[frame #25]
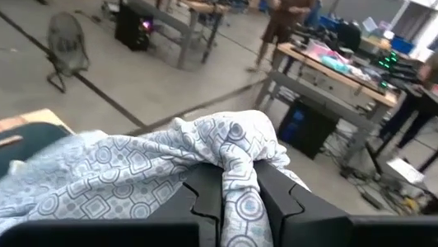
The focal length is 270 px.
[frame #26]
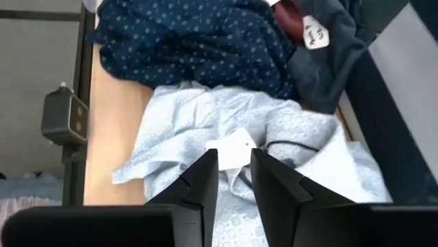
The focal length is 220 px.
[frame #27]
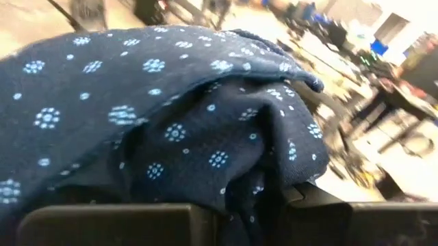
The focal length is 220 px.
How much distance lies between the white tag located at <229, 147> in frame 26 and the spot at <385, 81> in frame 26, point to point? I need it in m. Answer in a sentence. I'd say 0.22 meters.
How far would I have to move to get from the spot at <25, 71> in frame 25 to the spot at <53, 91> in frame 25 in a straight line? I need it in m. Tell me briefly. Straight line: 0.43 meters.
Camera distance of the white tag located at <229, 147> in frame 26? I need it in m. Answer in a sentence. It's roughly 0.22 meters from the lens.
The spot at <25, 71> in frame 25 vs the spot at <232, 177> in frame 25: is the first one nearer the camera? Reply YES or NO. NO
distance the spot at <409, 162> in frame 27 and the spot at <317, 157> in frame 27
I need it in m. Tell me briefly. Looks like 3.91 meters.
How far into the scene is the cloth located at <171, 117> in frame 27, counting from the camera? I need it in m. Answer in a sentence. The depth is 0.07 meters.
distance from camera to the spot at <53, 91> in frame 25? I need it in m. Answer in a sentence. The spot at <53, 91> in frame 25 sits about 2.51 meters away.
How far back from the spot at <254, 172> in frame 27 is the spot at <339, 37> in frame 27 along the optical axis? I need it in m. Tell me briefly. 3.21 meters.
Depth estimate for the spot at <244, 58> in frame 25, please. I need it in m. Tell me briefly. Roughly 5.10 meters.
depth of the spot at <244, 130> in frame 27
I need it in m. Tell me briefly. Roughly 0.07 meters from the viewpoint.
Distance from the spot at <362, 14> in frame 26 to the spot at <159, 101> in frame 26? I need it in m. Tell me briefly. Approximately 0.45 meters.
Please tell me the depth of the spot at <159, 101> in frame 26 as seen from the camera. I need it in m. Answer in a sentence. That's 0.27 meters.
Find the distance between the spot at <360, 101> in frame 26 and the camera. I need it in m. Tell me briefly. Approximately 0.32 meters.
